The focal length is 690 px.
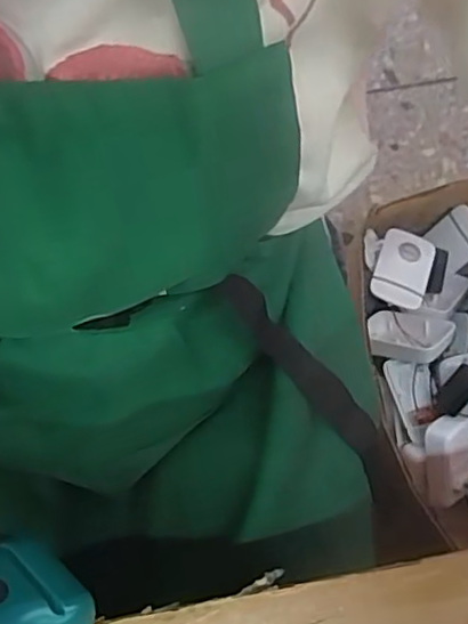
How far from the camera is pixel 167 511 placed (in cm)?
44.2

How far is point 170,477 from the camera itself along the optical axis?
442 millimetres

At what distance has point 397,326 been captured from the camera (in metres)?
0.748

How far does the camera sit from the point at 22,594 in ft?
0.742

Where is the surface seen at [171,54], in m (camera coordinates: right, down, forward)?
(-0.018, -0.073, 0.219)

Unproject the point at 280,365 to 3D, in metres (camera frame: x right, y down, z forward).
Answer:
(0.027, 0.033, 0.406)

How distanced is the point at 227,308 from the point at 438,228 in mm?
496

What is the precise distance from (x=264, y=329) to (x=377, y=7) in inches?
6.94

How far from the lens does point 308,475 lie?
403 mm

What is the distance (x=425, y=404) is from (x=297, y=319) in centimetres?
34.8

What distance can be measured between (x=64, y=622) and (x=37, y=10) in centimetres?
19.1

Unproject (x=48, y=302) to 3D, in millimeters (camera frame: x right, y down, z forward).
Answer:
(-65, -2, 247)

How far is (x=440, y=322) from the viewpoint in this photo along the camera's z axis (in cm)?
74.0

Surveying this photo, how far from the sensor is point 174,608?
260 mm

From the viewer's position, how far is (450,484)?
0.684 metres

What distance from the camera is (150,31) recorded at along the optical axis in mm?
214

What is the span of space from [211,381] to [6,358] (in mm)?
112
